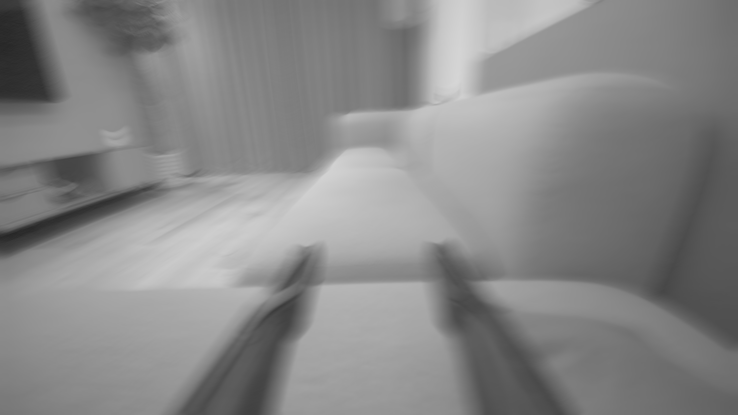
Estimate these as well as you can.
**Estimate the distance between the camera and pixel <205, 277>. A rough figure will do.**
119 cm.

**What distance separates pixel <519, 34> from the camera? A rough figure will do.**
145 cm.

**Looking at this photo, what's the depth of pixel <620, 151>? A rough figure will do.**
44 cm.

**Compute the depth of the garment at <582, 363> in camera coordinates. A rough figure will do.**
20 cm.

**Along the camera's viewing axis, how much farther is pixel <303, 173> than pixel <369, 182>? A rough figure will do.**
238 cm.

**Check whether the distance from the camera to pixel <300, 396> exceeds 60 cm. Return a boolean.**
False

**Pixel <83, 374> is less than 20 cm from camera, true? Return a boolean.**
False

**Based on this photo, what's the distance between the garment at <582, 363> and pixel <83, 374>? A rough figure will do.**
46 cm.

